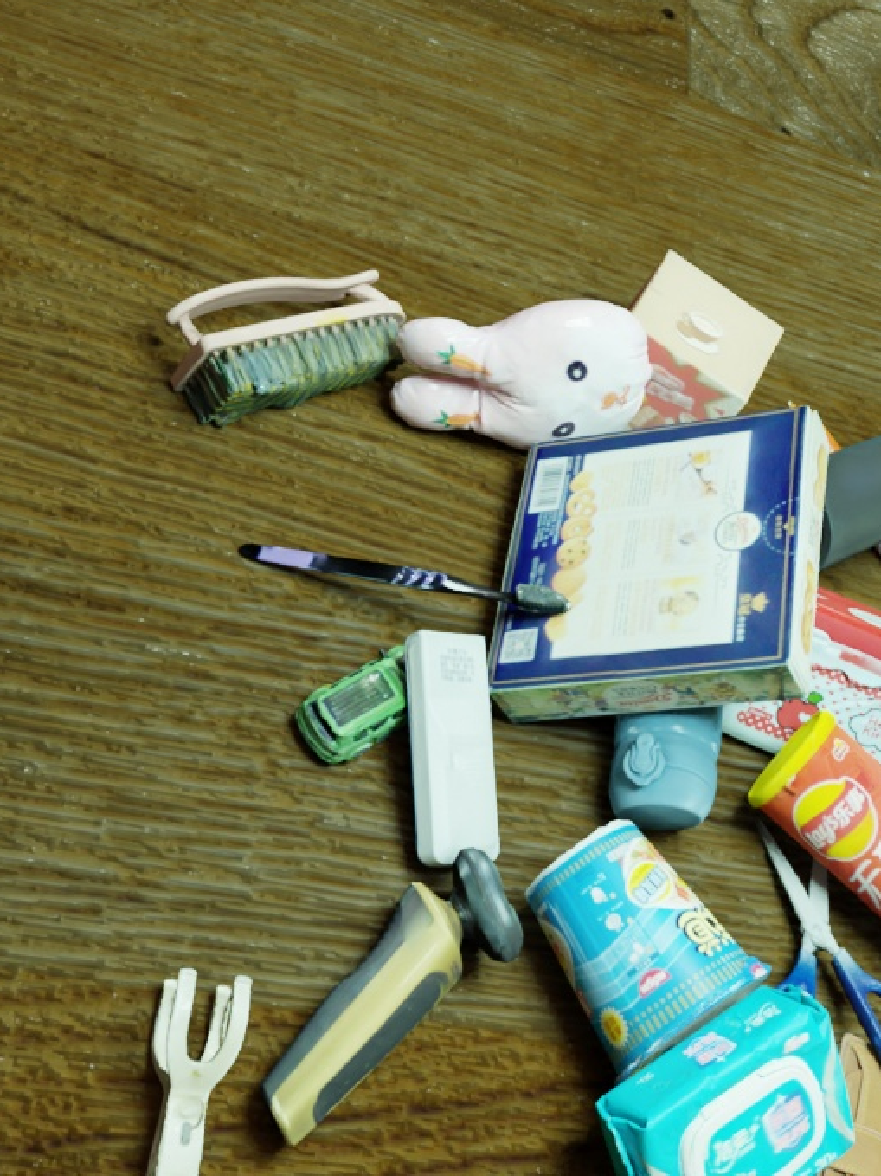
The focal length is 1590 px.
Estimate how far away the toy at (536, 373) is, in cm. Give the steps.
Opposite edges: (390, 393), (650, 360)
Actual size across the view: about 16.0 cm
Apparent size = sqrt((650 - 390)^2 + (393 - 360)^2) = 262 px
Depth = focal length * actual size / apparent size = 1590 * 16.0 / 262 = 97.1 cm
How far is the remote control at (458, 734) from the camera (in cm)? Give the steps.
Opposite edges: (437, 631), (452, 864)
Actual size across the view: about 12.6 cm
Apparent size = sqrt((452 - 437)^2 + (864 - 631)^2) = 233 px
Depth = focal length * actual size / apparent size = 1590 * 12.6 / 233 = 86.0 cm
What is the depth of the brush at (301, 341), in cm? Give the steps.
Opposite edges: (170, 379), (403, 315)
Actual size across the view: about 14.3 cm
Apparent size = sqrt((403 - 170)^2 + (379 - 315)^2) = 242 px
Depth = focal length * actual size / apparent size = 1590 * 14.3 / 242 = 94.0 cm
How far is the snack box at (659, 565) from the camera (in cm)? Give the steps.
Opposite edges: (505, 563), (820, 563)
Actual size across the view: about 18.2 cm
Apparent size = 820 - 505 = 315 px
Depth = focal length * actual size / apparent size = 1590 * 18.2 / 315 = 91.9 cm
